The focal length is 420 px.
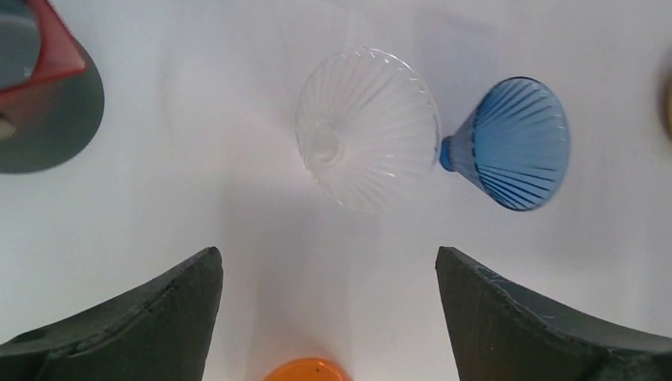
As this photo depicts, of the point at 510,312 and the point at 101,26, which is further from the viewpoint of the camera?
the point at 101,26

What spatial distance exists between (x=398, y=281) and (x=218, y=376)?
0.511 feet

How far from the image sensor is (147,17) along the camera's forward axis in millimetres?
264

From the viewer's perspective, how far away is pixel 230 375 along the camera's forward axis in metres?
0.281

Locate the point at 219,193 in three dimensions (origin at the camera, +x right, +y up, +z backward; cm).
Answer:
(-7.9, -0.2, -28.1)

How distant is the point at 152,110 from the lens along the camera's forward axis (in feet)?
0.866

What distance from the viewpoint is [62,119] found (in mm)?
204

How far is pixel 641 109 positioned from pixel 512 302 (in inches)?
20.39

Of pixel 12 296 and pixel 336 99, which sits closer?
pixel 12 296

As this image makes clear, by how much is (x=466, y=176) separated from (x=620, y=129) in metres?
0.276

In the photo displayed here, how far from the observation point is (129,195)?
0.257 meters

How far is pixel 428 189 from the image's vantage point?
35.5 centimetres

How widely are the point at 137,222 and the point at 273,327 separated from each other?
118 millimetres

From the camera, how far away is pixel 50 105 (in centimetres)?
18.2

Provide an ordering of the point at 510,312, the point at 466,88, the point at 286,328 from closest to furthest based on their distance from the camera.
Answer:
the point at 510,312 → the point at 286,328 → the point at 466,88

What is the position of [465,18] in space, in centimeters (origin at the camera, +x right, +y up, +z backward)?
(11.5, 15.2, -37.3)

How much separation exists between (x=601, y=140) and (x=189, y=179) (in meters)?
0.429

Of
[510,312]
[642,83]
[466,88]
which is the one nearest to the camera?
[510,312]

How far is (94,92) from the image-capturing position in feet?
0.773

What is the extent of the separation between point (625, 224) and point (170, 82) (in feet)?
1.624

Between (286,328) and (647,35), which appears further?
(647,35)

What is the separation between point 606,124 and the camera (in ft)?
1.500

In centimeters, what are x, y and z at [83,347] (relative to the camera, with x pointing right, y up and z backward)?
(-4.1, -2.6, -6.6)
